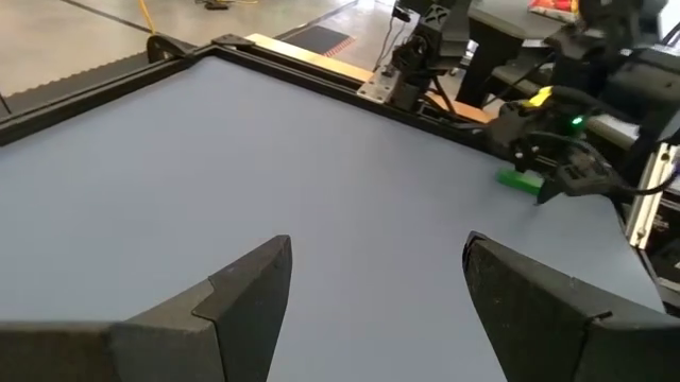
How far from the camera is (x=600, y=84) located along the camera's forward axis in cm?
35.5

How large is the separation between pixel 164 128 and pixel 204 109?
0.071 m

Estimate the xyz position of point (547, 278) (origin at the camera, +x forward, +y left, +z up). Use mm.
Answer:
(73, -44, -18)

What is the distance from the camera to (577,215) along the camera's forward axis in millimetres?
486

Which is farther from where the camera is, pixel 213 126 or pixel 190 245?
pixel 213 126

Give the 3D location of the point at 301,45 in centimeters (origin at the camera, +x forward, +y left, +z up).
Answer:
(315.1, 38.2, 137.3)

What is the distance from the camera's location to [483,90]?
0.781 m

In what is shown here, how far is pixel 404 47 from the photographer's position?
0.540 meters

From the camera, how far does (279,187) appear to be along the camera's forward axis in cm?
40.6

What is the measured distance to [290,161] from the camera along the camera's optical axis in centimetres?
44.7

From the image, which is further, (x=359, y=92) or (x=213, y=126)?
(x=359, y=92)

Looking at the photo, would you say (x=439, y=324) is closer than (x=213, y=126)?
Yes

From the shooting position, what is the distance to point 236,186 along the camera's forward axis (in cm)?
39.3

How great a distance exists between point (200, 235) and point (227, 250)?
0.033m

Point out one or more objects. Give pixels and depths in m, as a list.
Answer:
- green brick (520, 179): 0.502 m

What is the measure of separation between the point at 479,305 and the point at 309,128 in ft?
1.478

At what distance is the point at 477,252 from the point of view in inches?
3.65

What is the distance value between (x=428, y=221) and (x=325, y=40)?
10.848ft
